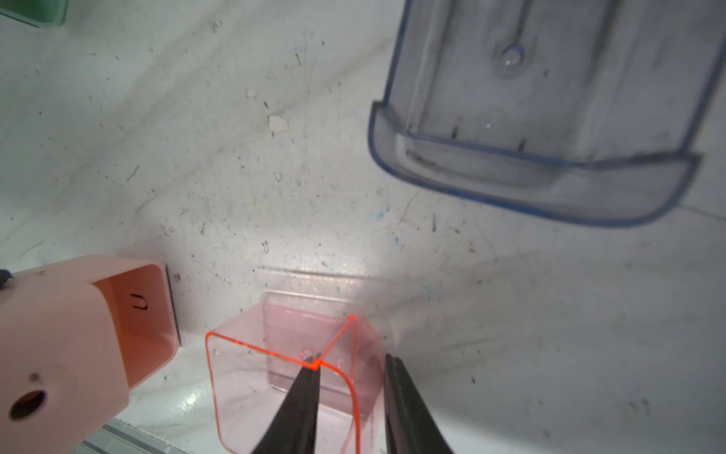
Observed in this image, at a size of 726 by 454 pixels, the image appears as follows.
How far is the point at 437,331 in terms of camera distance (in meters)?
0.09

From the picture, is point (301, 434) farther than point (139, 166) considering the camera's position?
No

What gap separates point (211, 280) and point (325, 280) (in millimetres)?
62

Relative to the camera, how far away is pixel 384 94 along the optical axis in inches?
3.26

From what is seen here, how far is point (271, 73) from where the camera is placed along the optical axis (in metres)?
0.09

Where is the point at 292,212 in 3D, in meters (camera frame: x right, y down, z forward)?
(-0.024, -0.006, 0.103)

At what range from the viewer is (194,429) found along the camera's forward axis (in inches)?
6.19

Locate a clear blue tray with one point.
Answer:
[550,118]

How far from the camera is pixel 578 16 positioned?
0.06 meters

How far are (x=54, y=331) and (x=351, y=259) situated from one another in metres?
0.11

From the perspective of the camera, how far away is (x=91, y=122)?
13.2cm

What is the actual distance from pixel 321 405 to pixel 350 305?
0.165 ft

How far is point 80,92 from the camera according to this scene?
0.13 meters

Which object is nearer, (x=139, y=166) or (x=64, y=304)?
(x=64, y=304)

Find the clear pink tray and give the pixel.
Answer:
(251,377)

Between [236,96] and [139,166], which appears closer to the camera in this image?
[236,96]

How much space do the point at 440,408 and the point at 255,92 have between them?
13.5 centimetres

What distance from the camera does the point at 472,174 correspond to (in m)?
0.08

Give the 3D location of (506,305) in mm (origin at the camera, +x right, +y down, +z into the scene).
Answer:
(51, 24, 84)
